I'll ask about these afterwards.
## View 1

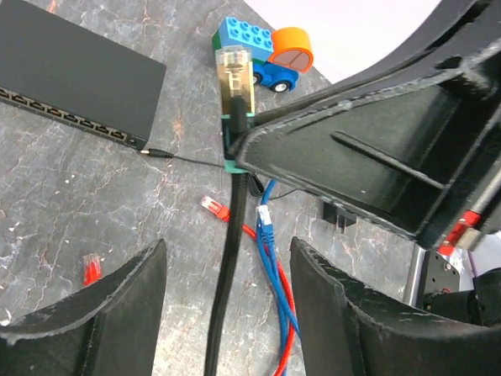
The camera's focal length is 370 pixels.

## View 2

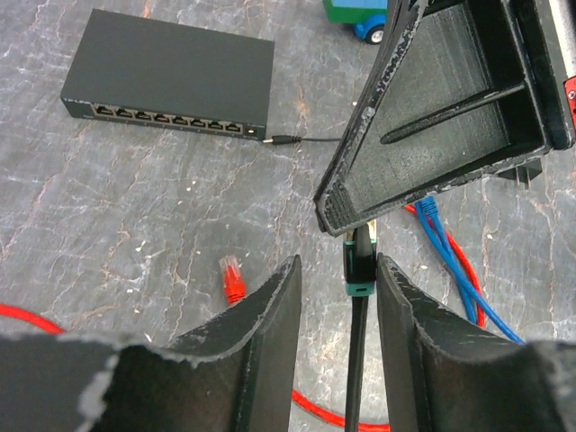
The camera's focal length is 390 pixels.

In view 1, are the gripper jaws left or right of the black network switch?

right

